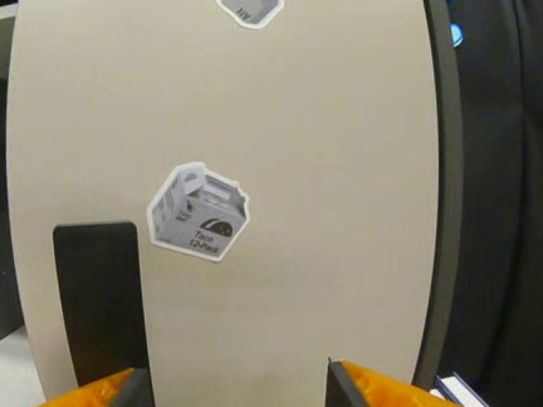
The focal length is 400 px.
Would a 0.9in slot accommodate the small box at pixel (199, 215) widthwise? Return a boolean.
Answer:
false
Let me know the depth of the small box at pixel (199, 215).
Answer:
9.8in
